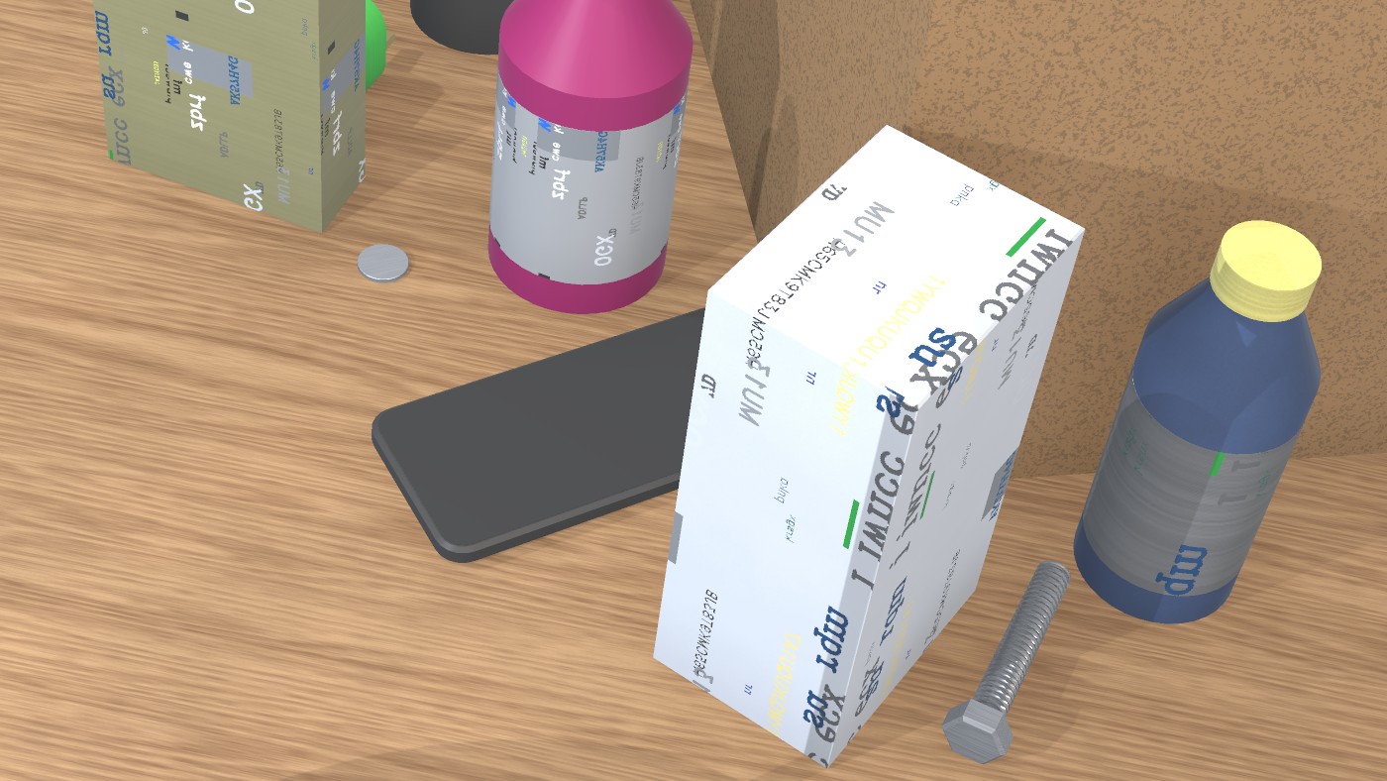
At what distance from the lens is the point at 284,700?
72.5 centimetres

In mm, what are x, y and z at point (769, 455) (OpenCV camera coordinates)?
(21, 18, 656)

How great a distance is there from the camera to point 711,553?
0.698 meters

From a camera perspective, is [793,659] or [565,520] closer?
[793,659]

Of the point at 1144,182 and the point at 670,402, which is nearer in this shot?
the point at 1144,182

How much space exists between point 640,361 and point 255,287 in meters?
0.142

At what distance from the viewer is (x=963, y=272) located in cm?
64.5

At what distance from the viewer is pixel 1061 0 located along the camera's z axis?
0.663 m

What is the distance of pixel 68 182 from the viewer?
87.1 centimetres

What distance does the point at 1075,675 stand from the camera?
30.03 inches

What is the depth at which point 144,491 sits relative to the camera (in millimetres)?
775

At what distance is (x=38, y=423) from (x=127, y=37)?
0.144 meters

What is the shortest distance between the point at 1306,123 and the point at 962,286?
0.477 ft

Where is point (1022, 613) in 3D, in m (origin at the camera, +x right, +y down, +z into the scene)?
(0.106, 0.072, 0.762)

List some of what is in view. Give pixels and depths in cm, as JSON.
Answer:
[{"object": "bottle", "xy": [1204, 431], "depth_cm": 71.6}, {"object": "phone", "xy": [546, 440], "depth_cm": 79.8}]

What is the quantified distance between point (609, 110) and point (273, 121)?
132 millimetres

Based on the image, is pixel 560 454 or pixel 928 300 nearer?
pixel 928 300

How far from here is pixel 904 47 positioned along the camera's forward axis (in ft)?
2.252
